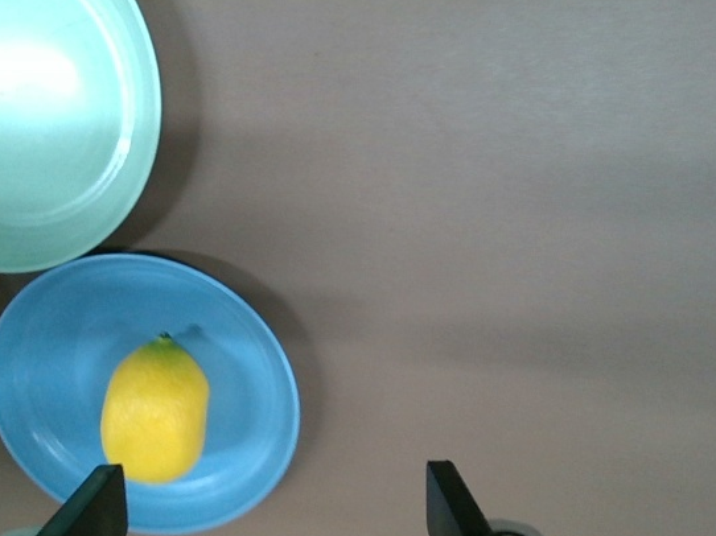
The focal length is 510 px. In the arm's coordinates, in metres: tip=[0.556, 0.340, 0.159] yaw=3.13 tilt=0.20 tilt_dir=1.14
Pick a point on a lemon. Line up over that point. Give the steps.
Lemon: at (156, 396)
Where the gripper would land: (312, 304)
Gap right in the picture: about -0.083 m
Gap up in the picture: about -0.037 m
Picture right, in the arm's axes = (cos(yaw), sin(yaw)) = (cos(3.13), sin(3.13)) = (-1.000, 0.012)
Picture up, in the arm's axes = (-sin(yaw), cos(yaw)) = (-0.012, -1.000)
Move = gap right * picture right + gap up * picture up = -0.083 * (-1.000, 0.012) + (-0.037) * (-0.012, -1.000) = (0.083, 0.036) m
Goal = tip + move = (0.556, 0.340) + (0.083, 0.036) = (0.639, 0.376) m
Distance to move = sqrt(0.083^2 + 0.036^2) = 0.090 m
Lined up already (within 0.02 m)? 0.090 >= 0.02, so no
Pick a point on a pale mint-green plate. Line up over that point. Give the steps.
Pale mint-green plate: at (24, 89)
Where the gripper would land: (312, 304)
Gap right in the picture: about -0.157 m
Gap up in the picture: about 0.127 m
Picture right, in the arm's axes = (cos(yaw), sin(yaw)) = (cos(3.13), sin(3.13)) = (-1.000, 0.012)
Picture up, in the arm's axes = (-sin(yaw), cos(yaw)) = (-0.012, -1.000)
Move = gap right * picture right + gap up * picture up = -0.157 * (-1.000, 0.012) + 0.127 * (-0.012, -1.000) = (0.155, -0.129) m
Goal = tip + move = (0.556, 0.340) + (0.155, -0.129) = (0.711, 0.211) m
Distance to move = sqrt(0.155^2 + (-0.129)^2) = 0.202 m
Lined up already (within 0.02 m)? 0.202 >= 0.02, so no
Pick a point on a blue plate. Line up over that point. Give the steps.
Blue plate: at (60, 341)
Where the gripper would land: (312, 304)
Gap right in the picture: about -0.162 m
Gap up in the picture: about -0.025 m
Picture right, in the arm's axes = (cos(yaw), sin(yaw)) = (cos(3.13), sin(3.13)) = (-1.000, 0.012)
Picture up, in the arm's axes = (-sin(yaw), cos(yaw)) = (-0.012, -1.000)
Move = gap right * picture right + gap up * picture up = -0.162 * (-1.000, 0.012) + (-0.025) * (-0.012, -1.000) = (0.162, 0.023) m
Goal = tip + move = (0.556, 0.340) + (0.162, 0.023) = (0.718, 0.363) m
Distance to move = sqrt(0.162^2 + 0.023^2) = 0.164 m
Lined up already (within 0.02 m)? 0.164 >= 0.02, so no
